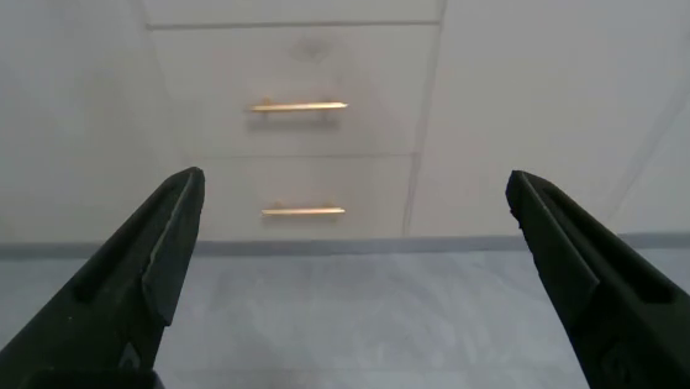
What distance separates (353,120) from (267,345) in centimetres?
48.8

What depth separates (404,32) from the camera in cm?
60.8

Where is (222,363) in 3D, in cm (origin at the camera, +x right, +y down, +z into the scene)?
(-24.5, 33.7, 79.6)

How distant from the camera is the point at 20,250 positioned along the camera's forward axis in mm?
951

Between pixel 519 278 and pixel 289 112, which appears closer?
pixel 289 112

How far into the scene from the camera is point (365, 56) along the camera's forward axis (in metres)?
0.628

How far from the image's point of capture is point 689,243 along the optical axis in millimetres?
1050

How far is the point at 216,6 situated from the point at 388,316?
2.209ft

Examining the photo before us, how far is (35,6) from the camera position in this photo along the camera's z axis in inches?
20.86

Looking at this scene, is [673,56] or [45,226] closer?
[673,56]

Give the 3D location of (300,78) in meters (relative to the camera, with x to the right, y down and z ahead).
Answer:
(-0.072, -0.186, 0.641)

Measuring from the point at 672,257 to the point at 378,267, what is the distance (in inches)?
29.15

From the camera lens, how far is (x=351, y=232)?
940 millimetres

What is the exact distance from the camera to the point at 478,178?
0.850 meters

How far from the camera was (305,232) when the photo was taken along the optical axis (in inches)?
36.46

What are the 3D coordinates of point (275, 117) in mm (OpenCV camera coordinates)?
(-120, -132, 689)

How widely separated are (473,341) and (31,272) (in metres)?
1.016

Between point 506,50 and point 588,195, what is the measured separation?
44.1 centimetres

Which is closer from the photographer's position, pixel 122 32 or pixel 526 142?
pixel 122 32

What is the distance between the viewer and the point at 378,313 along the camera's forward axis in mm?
879

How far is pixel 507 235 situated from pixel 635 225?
31.2cm
